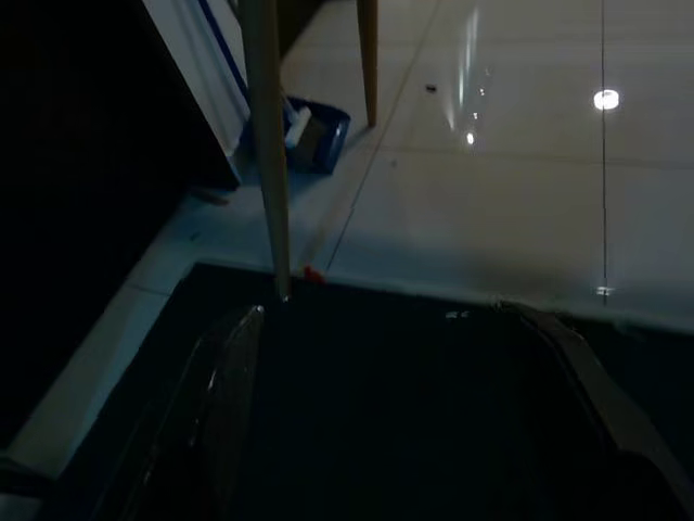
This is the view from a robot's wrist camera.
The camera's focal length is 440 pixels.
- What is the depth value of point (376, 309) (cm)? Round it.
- 89 centimetres
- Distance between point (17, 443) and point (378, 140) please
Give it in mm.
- 1059 millimetres
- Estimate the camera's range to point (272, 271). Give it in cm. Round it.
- 101 centimetres
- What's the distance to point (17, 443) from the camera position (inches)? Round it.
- 35 inches
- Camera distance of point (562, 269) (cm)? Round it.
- 87 centimetres
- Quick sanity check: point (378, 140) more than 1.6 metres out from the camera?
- no
